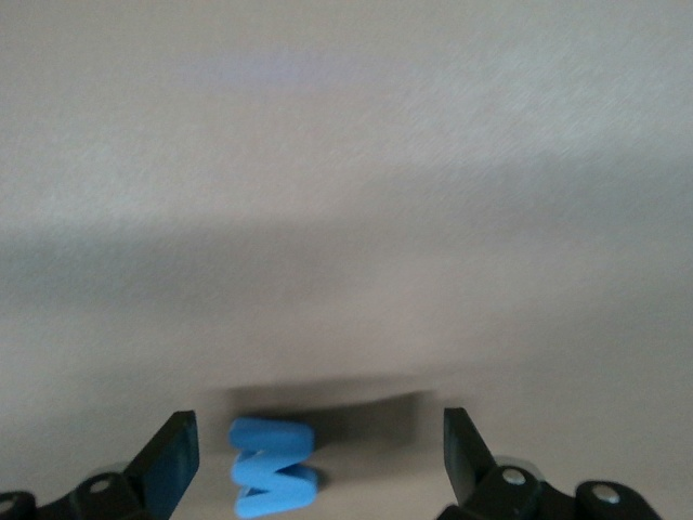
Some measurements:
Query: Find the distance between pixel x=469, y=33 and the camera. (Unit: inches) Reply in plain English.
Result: Seen from the camera, pixel x=469, y=33 lies at a depth of 5.7 in.
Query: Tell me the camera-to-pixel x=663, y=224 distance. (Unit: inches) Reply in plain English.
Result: Pixel x=663, y=224 has a depth from the camera of 6.1 in.
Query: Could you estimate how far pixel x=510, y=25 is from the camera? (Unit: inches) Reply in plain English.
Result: From the lens, pixel x=510, y=25 is about 5.7 in away.
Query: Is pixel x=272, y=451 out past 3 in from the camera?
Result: Yes
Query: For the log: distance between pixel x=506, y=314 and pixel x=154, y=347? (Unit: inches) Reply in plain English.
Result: The 3D distance between pixel x=506, y=314 and pixel x=154, y=347 comes to 5.3 in.
